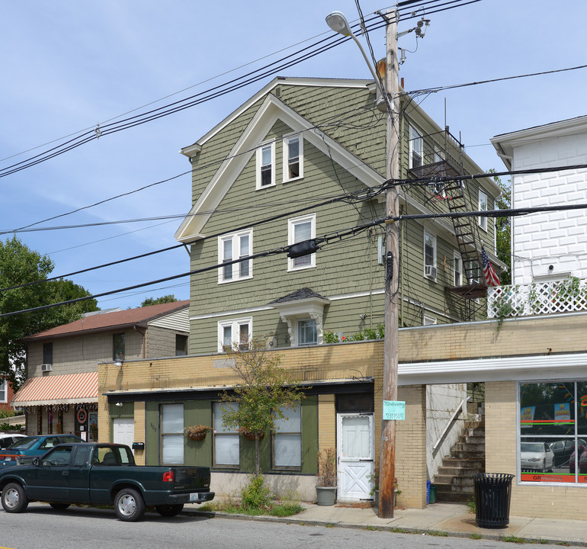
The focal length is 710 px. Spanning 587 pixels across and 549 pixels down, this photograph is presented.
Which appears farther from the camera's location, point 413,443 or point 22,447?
point 22,447

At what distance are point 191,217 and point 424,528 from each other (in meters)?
15.6

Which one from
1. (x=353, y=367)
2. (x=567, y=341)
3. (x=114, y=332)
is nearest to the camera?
(x=567, y=341)

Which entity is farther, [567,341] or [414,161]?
[414,161]

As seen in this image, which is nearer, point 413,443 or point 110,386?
point 413,443

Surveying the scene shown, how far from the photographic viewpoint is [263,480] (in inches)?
706

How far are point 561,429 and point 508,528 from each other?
269cm

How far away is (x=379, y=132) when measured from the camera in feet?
72.8

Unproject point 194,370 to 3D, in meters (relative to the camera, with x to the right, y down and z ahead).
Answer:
(-2.89, 2.80, 20.78)

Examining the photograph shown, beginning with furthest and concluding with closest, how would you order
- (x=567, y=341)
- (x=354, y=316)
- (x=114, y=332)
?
(x=114, y=332)
(x=354, y=316)
(x=567, y=341)

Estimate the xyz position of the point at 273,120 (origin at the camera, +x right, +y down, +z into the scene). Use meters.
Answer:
(-0.71, -5.41, 24.86)

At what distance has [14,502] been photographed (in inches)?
651

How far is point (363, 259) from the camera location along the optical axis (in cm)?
2206

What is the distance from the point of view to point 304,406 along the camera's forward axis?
18609mm

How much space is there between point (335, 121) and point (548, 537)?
1470 centimetres

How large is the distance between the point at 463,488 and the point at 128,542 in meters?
9.32

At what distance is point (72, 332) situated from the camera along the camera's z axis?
105 ft

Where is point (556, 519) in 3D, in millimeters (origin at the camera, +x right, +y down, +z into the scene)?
(5450, 5071, 14680)

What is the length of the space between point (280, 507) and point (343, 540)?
12.0 ft

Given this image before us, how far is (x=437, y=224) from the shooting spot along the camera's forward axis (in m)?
24.2

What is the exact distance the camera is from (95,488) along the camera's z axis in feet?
51.0

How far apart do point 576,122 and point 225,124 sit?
12366 mm

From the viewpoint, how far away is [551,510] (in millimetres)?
14906
